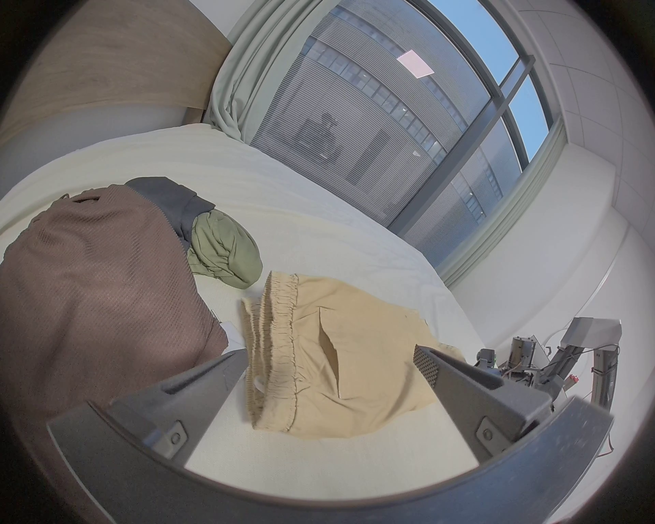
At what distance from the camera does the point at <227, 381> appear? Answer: 7cm
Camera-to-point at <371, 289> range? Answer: 44cm
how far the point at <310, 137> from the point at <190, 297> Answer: 118cm
